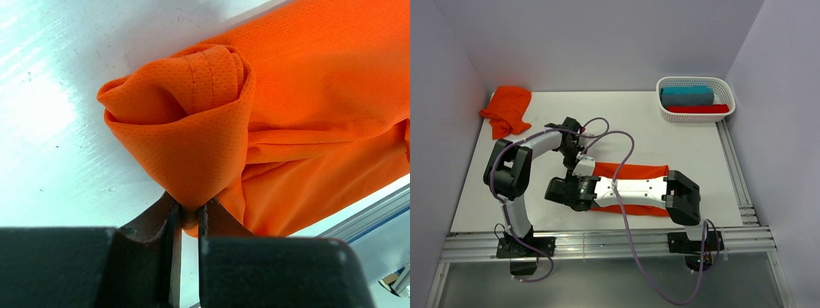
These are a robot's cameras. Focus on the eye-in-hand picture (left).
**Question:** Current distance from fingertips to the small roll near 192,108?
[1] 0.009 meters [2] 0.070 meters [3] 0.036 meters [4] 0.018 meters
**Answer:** [2]

